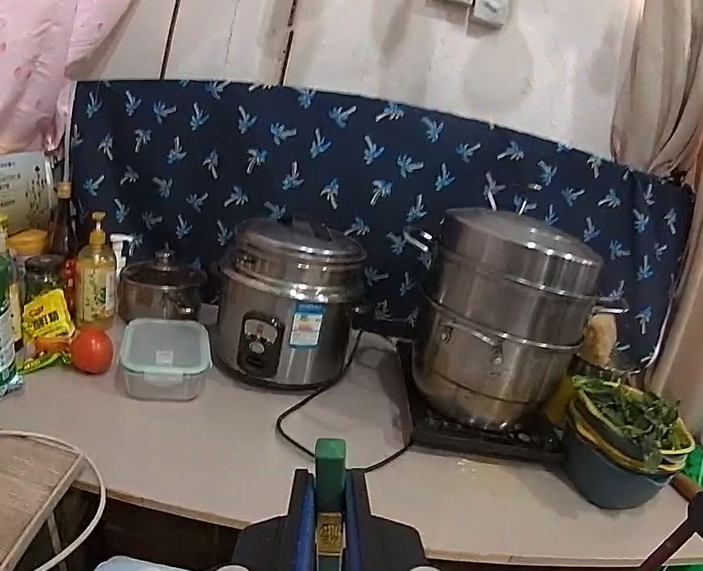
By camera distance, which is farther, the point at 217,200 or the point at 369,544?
the point at 217,200

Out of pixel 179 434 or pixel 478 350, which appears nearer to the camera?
pixel 179 434

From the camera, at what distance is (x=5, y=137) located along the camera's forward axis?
0.79 metres

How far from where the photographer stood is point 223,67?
3.408 ft

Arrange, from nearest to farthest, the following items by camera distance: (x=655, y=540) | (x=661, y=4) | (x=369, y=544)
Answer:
1. (x=369, y=544)
2. (x=655, y=540)
3. (x=661, y=4)

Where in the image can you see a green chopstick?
(330, 476)

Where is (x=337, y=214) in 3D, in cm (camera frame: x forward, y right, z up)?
(103.1, -2.8, 15.0)

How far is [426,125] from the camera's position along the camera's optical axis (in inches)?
38.15

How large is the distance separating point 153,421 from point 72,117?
2.483 feet

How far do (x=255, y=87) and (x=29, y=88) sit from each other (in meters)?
0.47

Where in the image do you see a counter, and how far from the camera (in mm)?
[201,444], 644 mm

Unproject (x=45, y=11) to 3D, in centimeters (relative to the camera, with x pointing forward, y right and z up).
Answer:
(68.9, -55.4, 54.2)

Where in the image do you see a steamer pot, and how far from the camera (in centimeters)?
[505,332], 69.9 centimeters

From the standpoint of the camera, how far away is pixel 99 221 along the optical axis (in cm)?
84.9

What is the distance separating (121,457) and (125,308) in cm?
43.0

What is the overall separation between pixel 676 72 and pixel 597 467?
0.91 metres

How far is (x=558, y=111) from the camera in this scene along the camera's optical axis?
3.523 feet

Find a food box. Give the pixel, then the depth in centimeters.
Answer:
[162, 360], 71.4 centimeters

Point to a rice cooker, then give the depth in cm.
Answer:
(289,316), 77.4 cm

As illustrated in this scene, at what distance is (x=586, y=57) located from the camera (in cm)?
103.5

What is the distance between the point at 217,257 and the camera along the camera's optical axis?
108.0 cm

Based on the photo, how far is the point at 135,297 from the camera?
3.015 ft
